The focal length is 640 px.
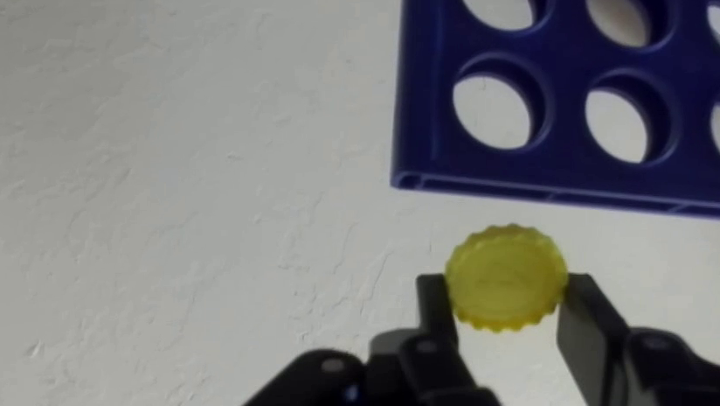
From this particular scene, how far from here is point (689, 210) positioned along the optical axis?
0.553 ft

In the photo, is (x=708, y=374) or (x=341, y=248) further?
(x=341, y=248)

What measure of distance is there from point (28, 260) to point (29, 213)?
0.017 metres

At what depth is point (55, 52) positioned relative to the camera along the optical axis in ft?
0.822

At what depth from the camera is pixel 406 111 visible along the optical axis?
0.518ft

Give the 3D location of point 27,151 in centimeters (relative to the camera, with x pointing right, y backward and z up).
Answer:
(-12.0, -23.9, 1.8)

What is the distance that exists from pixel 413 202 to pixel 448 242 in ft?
0.121

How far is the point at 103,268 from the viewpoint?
0.251 m

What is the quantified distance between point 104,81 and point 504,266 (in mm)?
183

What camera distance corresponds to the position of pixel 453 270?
0.519 ft

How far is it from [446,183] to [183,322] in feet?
0.503

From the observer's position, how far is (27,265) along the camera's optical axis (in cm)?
23.3

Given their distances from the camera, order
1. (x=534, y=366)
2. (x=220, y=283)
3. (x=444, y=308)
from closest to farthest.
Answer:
(x=444, y=308) → (x=220, y=283) → (x=534, y=366)

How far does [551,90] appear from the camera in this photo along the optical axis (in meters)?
0.162

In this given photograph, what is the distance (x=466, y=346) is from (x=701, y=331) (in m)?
0.375

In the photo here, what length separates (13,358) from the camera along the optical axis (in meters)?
0.226

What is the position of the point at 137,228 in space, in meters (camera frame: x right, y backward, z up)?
(-0.089, -0.262, -0.011)

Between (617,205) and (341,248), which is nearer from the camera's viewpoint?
(617,205)

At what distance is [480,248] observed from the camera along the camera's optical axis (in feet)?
0.512

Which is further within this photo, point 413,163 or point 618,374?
point 413,163

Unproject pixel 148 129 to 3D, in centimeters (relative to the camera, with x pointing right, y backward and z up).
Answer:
(-8.7, -27.0, 3.0)

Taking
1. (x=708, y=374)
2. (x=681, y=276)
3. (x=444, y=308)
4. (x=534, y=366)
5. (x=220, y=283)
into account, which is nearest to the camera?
(x=708, y=374)

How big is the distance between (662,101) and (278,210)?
0.186 meters
